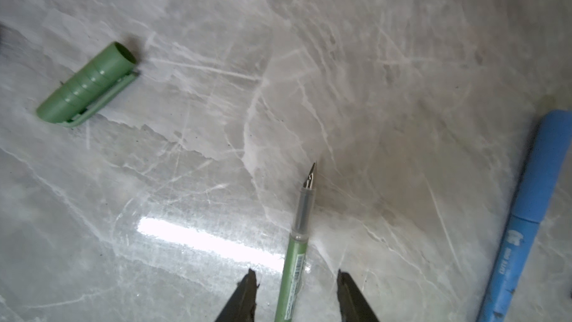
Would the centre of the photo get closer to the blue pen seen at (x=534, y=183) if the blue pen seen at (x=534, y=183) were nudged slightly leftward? yes
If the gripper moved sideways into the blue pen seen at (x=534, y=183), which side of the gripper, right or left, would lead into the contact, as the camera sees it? right
